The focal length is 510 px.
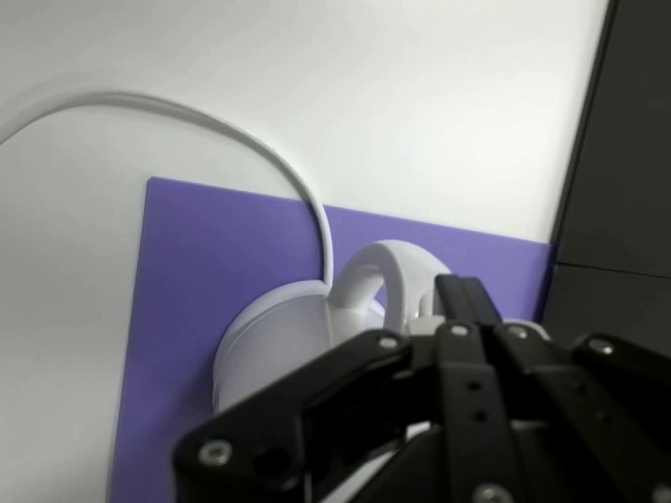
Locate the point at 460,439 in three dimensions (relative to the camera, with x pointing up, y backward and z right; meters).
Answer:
(-0.030, -0.081, 0.020)

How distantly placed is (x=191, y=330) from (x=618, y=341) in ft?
0.936

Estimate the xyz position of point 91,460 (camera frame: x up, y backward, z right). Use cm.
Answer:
(-14.2, -35.9, -16.5)

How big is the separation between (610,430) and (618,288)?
36.4 cm

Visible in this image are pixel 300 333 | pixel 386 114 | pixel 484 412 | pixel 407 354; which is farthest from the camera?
pixel 386 114

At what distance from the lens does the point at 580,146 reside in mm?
370

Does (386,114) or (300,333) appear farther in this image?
(386,114)

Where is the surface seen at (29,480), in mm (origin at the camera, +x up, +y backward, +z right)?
(-153, -354, -203)

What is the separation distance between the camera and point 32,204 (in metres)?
0.318

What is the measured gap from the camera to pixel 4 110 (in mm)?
305

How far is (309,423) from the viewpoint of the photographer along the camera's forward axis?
0.314ft

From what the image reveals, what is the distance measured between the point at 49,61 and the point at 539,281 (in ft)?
1.174

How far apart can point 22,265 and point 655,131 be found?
1.465 ft

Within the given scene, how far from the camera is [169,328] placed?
347 mm

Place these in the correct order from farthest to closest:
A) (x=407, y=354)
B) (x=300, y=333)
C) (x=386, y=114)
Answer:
(x=386, y=114), (x=300, y=333), (x=407, y=354)

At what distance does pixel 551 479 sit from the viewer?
0.267 ft

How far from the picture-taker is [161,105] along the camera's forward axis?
31.7cm

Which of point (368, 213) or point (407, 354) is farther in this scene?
point (368, 213)

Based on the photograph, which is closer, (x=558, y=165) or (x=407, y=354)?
(x=407, y=354)

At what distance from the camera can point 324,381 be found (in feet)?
0.346

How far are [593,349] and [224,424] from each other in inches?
3.28

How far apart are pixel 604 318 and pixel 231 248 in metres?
0.297

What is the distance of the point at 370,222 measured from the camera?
35.5 cm
